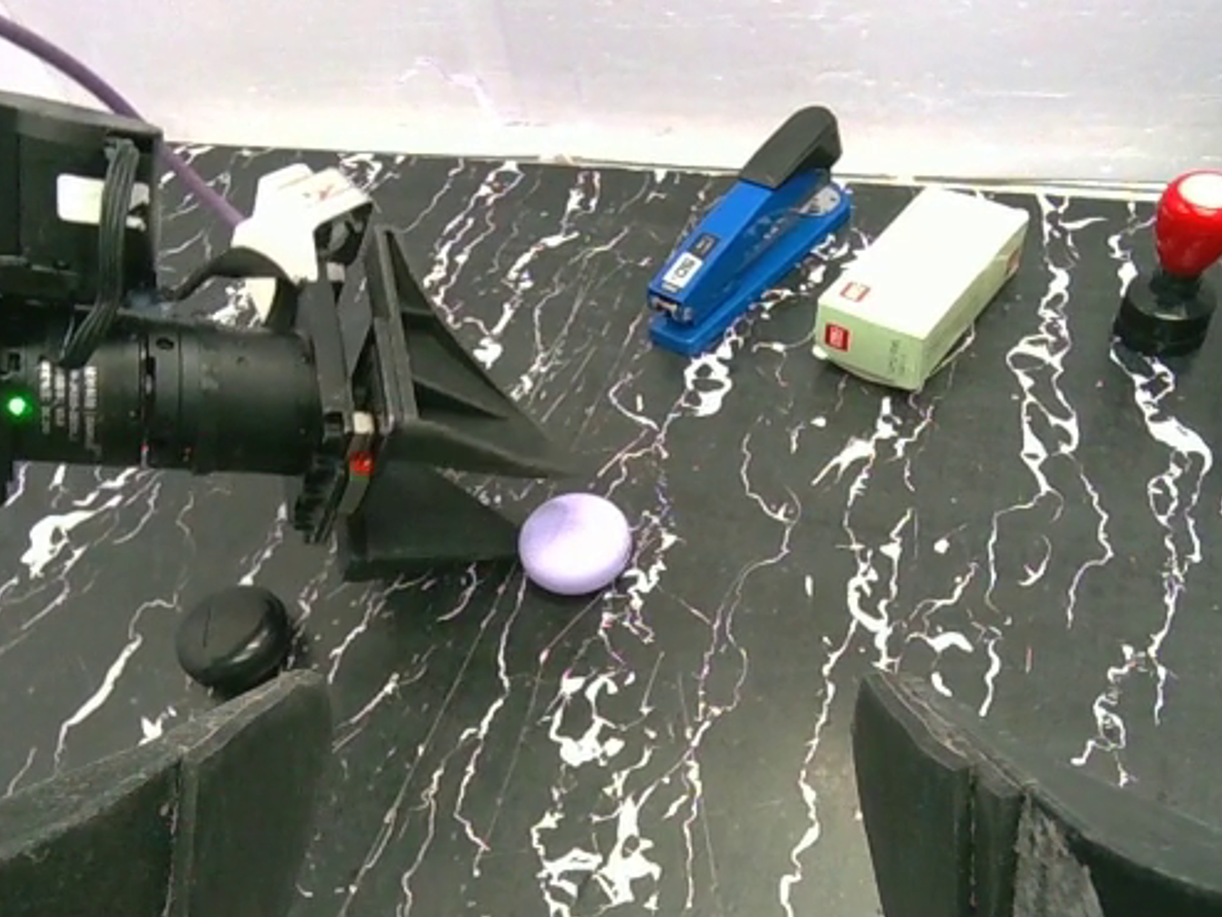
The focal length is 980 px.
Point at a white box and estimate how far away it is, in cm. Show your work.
Location: (920, 286)
Edges: (870, 243), (972, 326)
Span in pixels = √((972 − 870)² + (326 − 243)²) = 132 px
Physical span ≈ 6.4 cm
Distance from the camera = focal length × physical span / span in pixels = 980 × 6.4 / 132 = 47.5 cm
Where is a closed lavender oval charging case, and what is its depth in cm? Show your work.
Location: (576, 544)
Edges: (537, 583), (614, 506)
Span in pixels = √((614 − 537)² + (583 − 506)²) = 109 px
Physical span ≈ 4.8 cm
Distance from the camera = focal length × physical span / span in pixels = 980 × 4.8 / 109 = 43.2 cm
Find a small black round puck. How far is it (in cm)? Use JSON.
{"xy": [236, 640], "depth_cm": 41.8}
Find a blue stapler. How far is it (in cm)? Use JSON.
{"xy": [747, 224], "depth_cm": 49.6}
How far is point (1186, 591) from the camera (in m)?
0.387
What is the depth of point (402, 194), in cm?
63.9
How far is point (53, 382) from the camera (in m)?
0.317
